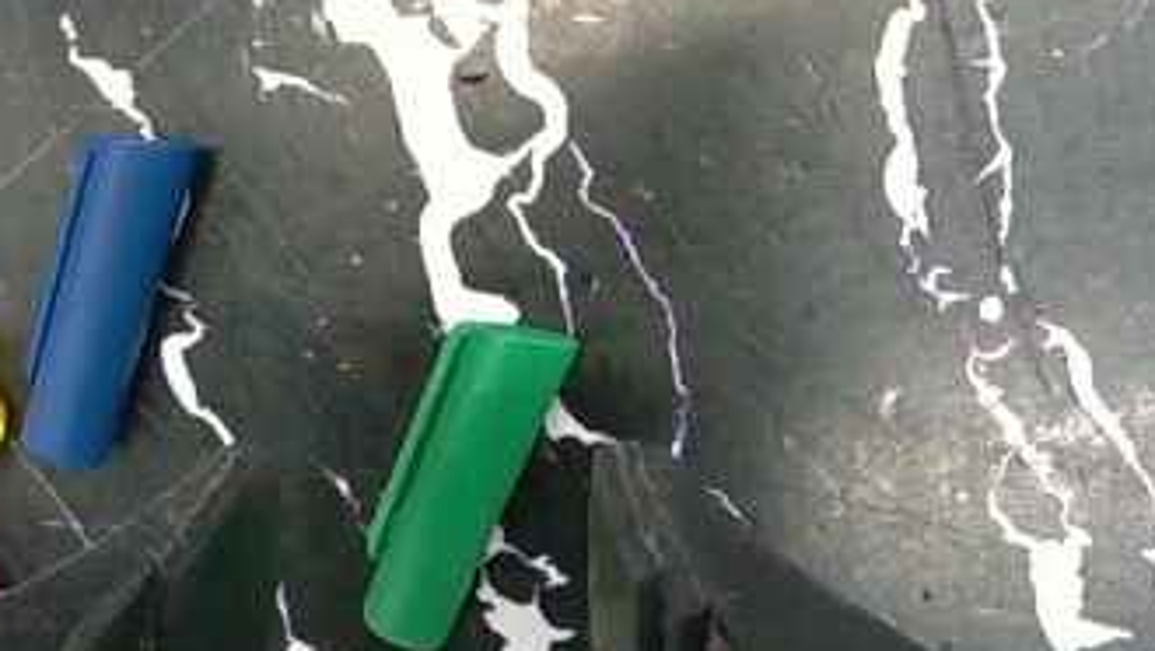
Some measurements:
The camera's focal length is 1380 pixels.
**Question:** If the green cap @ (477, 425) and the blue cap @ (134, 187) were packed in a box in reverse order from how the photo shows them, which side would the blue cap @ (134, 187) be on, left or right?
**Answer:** right

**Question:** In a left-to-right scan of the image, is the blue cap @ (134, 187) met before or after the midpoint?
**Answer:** before

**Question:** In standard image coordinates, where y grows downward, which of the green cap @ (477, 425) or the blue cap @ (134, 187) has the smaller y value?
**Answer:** the blue cap

